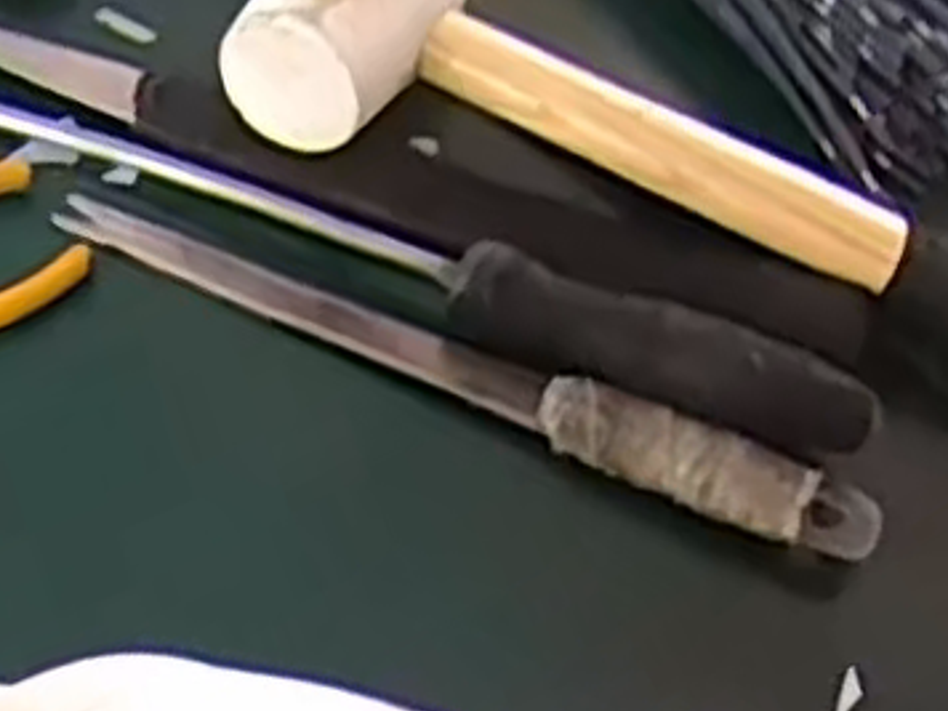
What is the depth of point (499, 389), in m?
0.396
